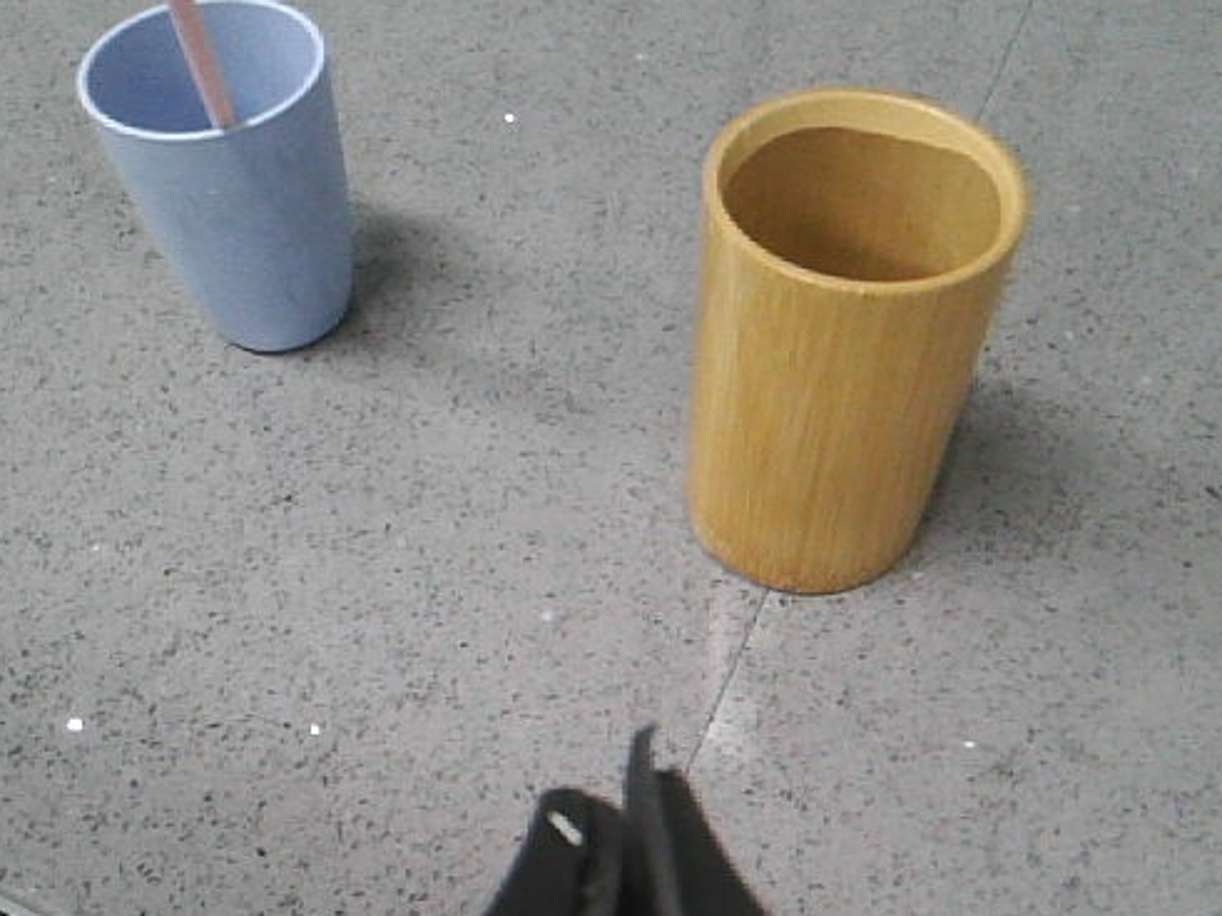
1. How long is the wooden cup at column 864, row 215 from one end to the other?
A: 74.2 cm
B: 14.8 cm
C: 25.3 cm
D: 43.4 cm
B
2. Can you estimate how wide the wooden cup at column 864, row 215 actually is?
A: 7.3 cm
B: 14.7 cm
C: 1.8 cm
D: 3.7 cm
A
